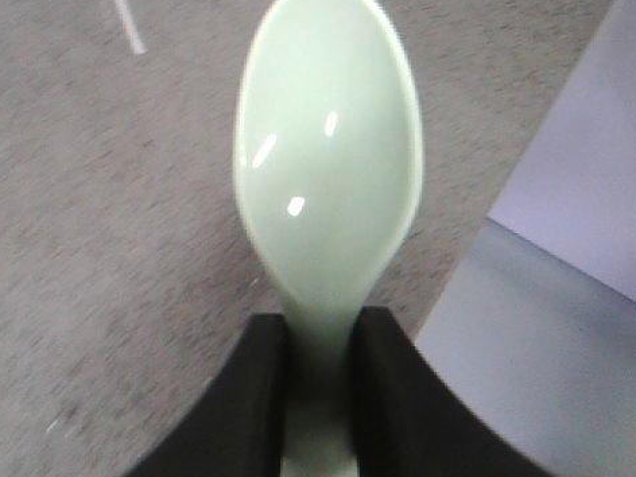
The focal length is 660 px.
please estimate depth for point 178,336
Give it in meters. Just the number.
0.378
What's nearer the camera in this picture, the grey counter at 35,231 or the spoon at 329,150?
spoon
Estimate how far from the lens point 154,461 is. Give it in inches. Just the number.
3.0
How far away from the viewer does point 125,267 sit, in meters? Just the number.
0.393
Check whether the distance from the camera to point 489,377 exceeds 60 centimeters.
Yes.
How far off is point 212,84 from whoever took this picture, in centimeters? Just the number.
44.6
